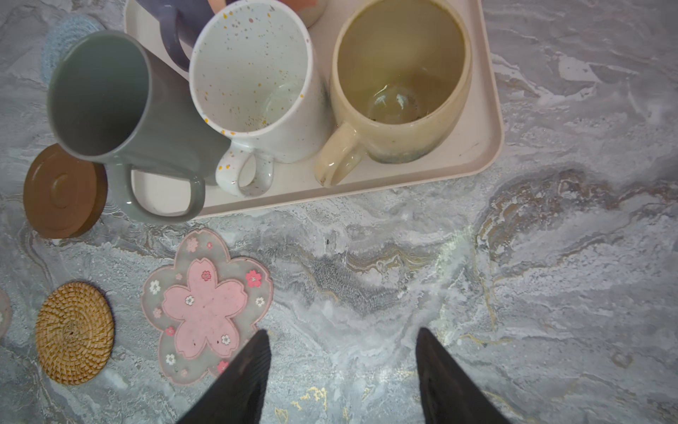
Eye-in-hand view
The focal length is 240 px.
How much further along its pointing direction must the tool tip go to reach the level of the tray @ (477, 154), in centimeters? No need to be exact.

15 centimeters

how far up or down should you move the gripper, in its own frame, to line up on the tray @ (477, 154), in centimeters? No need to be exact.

up: 3 centimeters

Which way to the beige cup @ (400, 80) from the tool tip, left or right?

right

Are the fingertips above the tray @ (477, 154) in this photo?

no

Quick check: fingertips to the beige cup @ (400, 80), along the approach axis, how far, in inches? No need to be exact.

7 inches

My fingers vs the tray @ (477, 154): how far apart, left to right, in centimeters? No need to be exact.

right: 13 centimeters

